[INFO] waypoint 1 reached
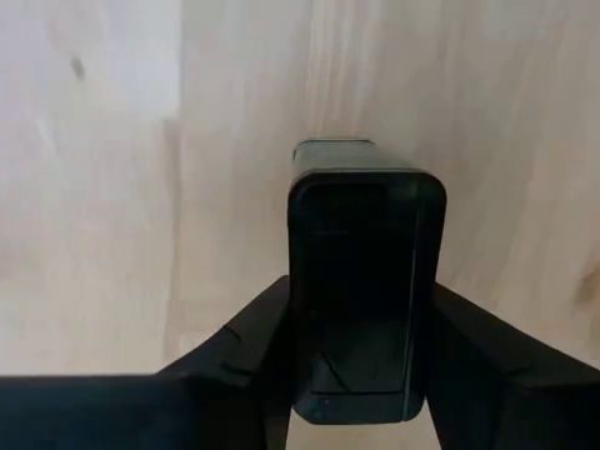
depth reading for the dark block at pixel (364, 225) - 3 in
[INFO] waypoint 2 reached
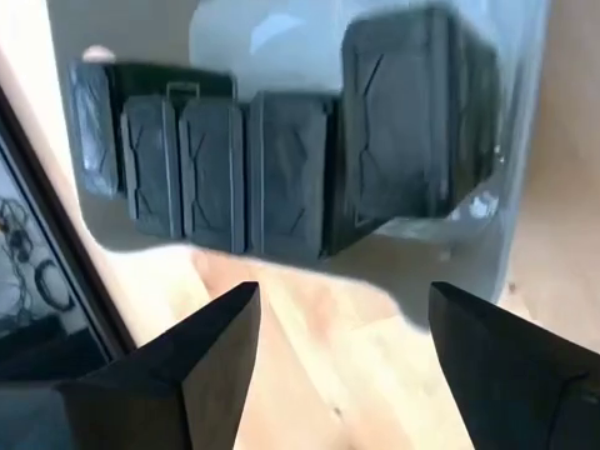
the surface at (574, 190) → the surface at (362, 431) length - 7 in
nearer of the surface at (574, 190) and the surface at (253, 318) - The surface at (253, 318)
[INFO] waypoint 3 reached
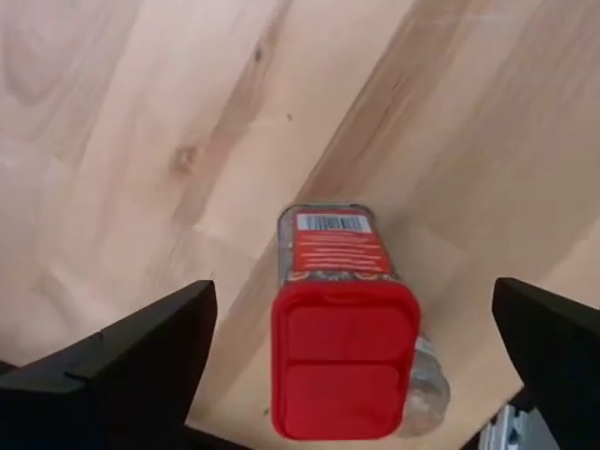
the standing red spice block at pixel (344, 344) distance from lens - 5 in
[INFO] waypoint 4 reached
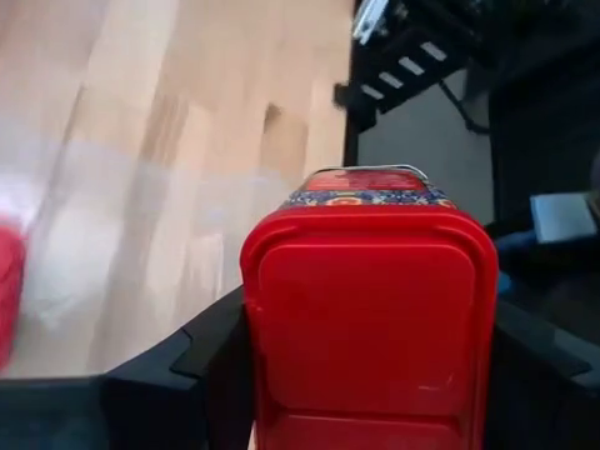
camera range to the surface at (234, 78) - 14 in
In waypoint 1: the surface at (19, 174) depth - 6 in
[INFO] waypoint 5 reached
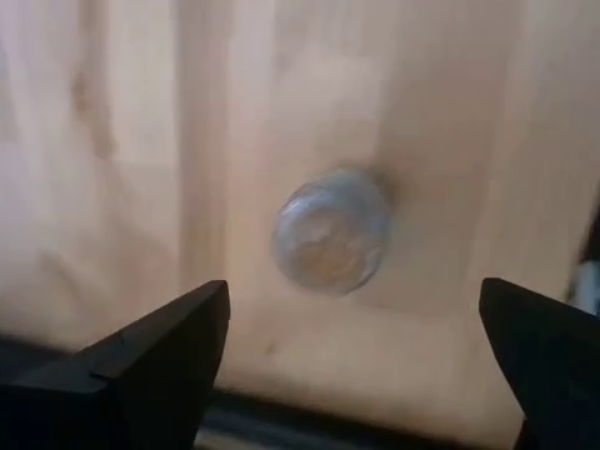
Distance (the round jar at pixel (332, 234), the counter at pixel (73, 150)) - 6 in
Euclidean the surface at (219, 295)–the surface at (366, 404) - 6 in
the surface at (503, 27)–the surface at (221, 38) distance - 4 in
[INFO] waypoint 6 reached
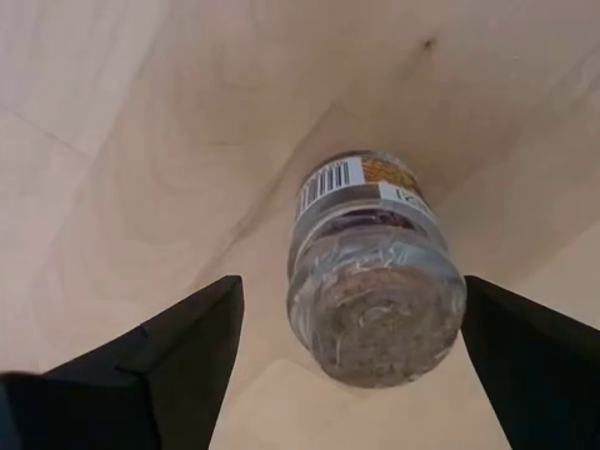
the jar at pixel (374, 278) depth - 3 in
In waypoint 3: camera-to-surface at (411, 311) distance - 5 in
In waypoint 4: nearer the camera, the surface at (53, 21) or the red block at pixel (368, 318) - The red block at pixel (368, 318)
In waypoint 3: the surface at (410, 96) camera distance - 7 in
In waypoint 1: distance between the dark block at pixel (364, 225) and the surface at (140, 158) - 4 in
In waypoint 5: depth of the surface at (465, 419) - 8 in
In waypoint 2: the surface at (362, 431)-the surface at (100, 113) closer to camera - The surface at (100, 113)
